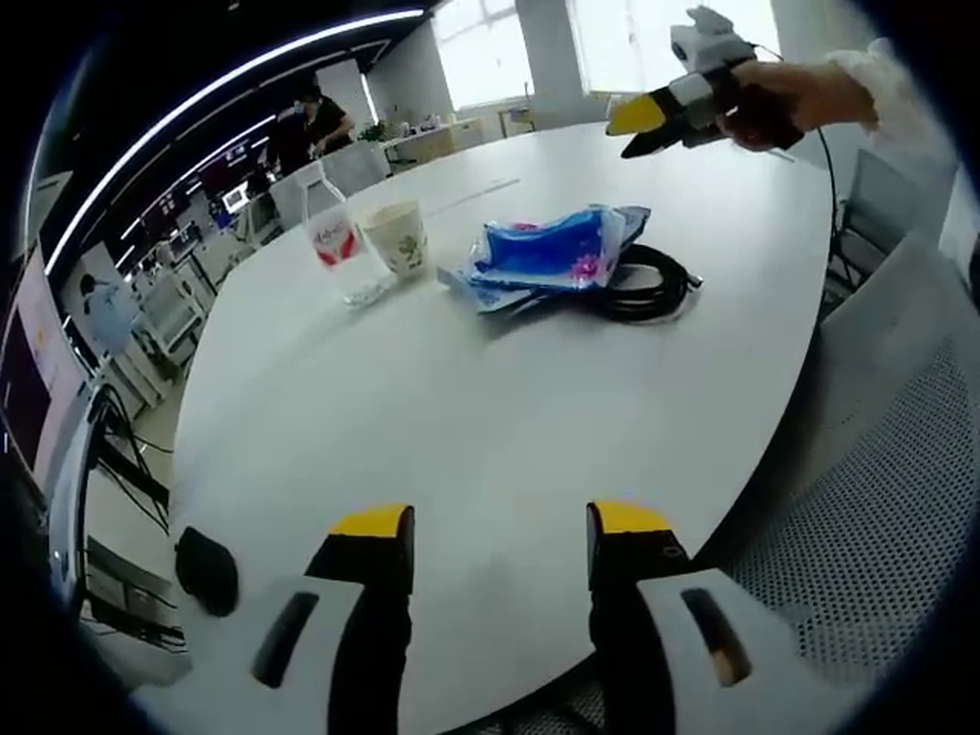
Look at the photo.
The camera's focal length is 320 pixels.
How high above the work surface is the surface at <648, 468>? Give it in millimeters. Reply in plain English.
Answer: It's 0 mm up.
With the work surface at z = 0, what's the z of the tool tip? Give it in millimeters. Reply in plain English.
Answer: The tips are 56 mm up.
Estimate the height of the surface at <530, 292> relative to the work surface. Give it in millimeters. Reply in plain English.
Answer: Its height is 23 mm.
